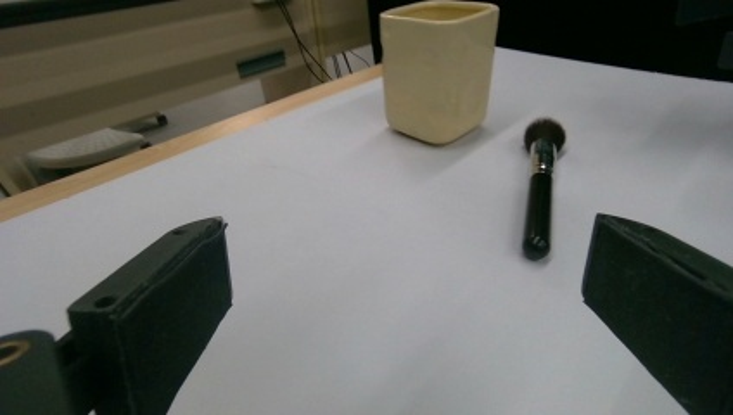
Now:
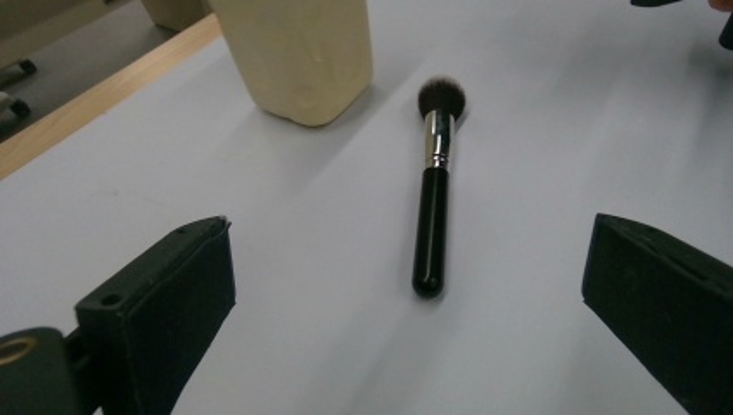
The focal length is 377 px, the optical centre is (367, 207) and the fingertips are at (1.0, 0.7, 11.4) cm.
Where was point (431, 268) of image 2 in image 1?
[540, 234]
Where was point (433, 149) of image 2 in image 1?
[539, 162]
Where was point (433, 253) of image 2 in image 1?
[541, 223]
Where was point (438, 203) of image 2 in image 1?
[545, 195]
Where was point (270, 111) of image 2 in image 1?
[400, 130]
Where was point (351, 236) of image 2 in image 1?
[466, 214]
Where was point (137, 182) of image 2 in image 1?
[291, 162]
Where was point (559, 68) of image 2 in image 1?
[650, 129]
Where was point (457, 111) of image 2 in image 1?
[559, 143]
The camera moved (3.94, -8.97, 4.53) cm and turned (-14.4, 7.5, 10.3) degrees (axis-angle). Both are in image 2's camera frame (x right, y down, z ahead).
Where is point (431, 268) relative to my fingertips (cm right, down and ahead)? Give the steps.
Match in image 1: (540, 234)
Lens distortion: small
Without the rotation = (540, 234) rotated by (14.4, -7.5, -10.3) degrees = (480, 113)
Parallax in y = 113 - 268 = -155 px
Pixels from centre = 113 - 207 = -94 px
Depth = (focal length * move down - pixels from centre * move ahead) / parallax = (377 * (-8.97) - (-94) * 4.53) / (-155) = (-3381.69 - (-425.82)) / (-155) = -2955.87 / (-155) = 19.1 cm
Right of the camera = (x - centre x) * depth / focal length = (431 - 367) * 19.1 / 377 = 3.2 cm
Down from the camera = (y - centre y) * depth / focal length = (268 - 207) * 19.1 / 377 = 3.1 cm
Offset = (right, down, depth) - fingertips = (3.2, 3.1, 19.1) - (1.0, 0.7, 11.4) = (2.2, 2.4, 7.7) cm
If I closed now, would that point be between the fingertips? no
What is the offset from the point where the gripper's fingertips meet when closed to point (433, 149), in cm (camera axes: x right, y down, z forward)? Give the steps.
Match in image 1: (539, 162)
Lens distortion: small
Without the rotation = (539, 162) rotated by (14.4, -7.5, -10.3) degrees = (473, 39)
Parallax in y = 39 - 149 = -110 px
Pixels from centre = 39 - 207 = -168 px
Depth = (focal length * move down - pixels from centre * move ahead) / parallax = (377 * (-8.97) - (-168) * 4.53) / (-110) = (-3381.69 - (-761.04)) / (-110) = -2620.65 / (-110) = 23.8 cm
Right of the camera = (x - centre x) * depth / focal length = (433 - 367) * 23.8 / 377 = 4.2 cm
Down from the camera = (y - centre y) * depth / focal length = (149 - 207) * 23.8 / 377 = -3.7 cm
Offset = (right, down, depth) - fingertips = (4.2, -3.7, 23.8) - (1.0, 0.7, 11.4) = (3.2, -4.4, 12.4) cm
If I closed now, would that point be between the fingertips? no
